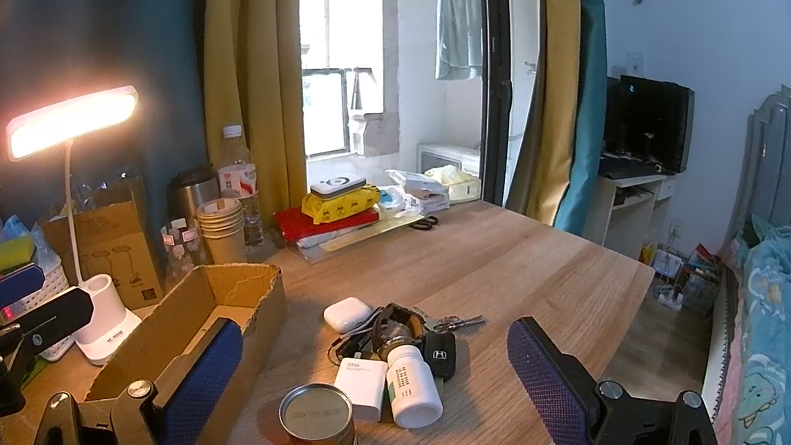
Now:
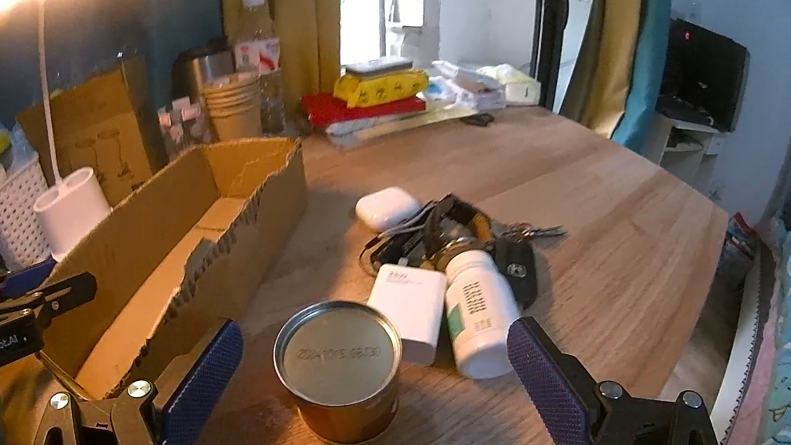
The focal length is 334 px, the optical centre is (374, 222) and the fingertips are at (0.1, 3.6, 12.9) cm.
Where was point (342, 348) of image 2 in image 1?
[318, 410]
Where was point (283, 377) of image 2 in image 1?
[285, 427]
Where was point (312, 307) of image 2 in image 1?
[299, 388]
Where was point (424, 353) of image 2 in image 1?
[373, 413]
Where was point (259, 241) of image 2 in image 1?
[257, 345]
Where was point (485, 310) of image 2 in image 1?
[408, 384]
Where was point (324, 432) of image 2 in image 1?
out of view
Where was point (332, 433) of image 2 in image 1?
out of view
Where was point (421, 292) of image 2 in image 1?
[369, 375]
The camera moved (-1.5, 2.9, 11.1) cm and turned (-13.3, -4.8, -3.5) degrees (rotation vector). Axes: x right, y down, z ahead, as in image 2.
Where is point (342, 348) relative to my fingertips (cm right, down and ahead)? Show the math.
Match in image 1: (318, 410)
Lens distortion: too large to triangulate
Depth ≈ 13.6 cm
Right of the camera ≈ -1.4 cm
Down from the camera ≈ 5.4 cm
From the fingertips = (right, down, depth) - fingertips = (-1.4, 5.4, 13.6) - (0.1, 3.6, 12.9) = (-1.5, 1.8, 0.7) cm
Between the fingers? no
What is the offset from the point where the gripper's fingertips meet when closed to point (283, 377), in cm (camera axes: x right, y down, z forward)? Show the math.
Match in image 1: (285, 427)
Lens distortion: too large to triangulate
Depth ≈ 12.0 cm
Right of the camera ≈ -3.7 cm
Down from the camera ≈ 6.2 cm
From the fingertips = (right, down, depth) - fingertips = (-3.7, 6.2, 12.0) - (0.1, 3.6, 12.9) = (-3.8, 2.6, -0.9) cm
Between the fingers? no
